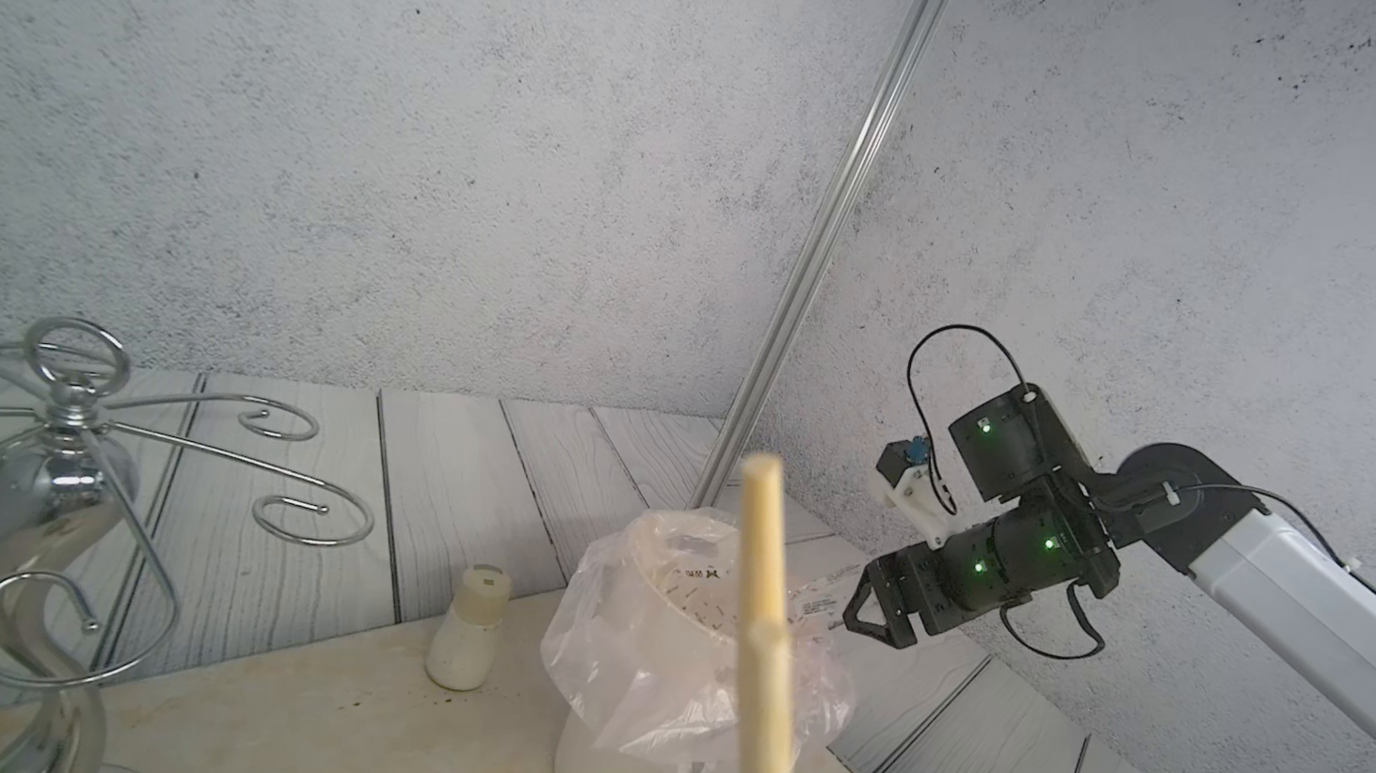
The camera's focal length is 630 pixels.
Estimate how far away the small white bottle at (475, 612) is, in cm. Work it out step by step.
Real size ≈ 12.3 cm
Edges: (449, 689), (491, 565)
Size in the image = √((491 − 449)² + (689 − 565)²) = 131 px
Depth = focal length × real size / size in the image = 630 × 12.3 / 131 = 59.2 cm
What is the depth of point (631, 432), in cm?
82.5
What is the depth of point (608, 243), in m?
0.659
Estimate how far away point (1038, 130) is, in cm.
73.1
